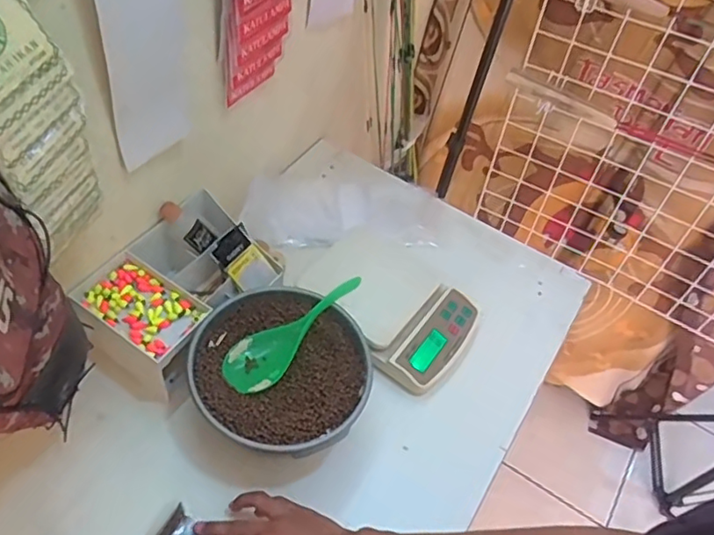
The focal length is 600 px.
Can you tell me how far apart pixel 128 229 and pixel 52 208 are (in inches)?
8.37

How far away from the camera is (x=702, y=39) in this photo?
0.873 metres

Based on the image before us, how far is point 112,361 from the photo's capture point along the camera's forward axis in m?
0.728

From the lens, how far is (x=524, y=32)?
1.050m

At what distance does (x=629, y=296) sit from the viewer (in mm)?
1202

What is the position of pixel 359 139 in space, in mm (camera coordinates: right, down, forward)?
(4, -216, 1006)

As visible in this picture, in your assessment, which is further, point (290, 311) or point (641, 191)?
point (641, 191)

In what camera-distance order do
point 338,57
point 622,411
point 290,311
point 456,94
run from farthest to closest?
1. point 622,411
2. point 456,94
3. point 338,57
4. point 290,311

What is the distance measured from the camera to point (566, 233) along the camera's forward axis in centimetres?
120.2

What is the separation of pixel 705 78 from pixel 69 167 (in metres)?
0.934

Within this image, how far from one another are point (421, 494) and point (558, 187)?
67.8 centimetres

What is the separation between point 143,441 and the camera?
667 mm

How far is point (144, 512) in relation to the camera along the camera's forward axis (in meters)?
0.623

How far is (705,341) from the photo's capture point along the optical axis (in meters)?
1.188

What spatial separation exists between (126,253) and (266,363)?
8.75 inches

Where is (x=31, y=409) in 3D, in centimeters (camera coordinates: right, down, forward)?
(-29.7, 12.9, 52.7)

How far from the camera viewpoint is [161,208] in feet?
2.403

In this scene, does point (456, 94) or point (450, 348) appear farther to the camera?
point (456, 94)

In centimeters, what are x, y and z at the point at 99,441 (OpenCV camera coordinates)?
(-29.1, 19.7, 65.8)

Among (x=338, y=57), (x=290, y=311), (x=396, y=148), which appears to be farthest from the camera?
(x=396, y=148)

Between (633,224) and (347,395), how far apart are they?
737mm

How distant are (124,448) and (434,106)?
0.928 meters

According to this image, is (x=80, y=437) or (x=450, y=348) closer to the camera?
(x=80, y=437)
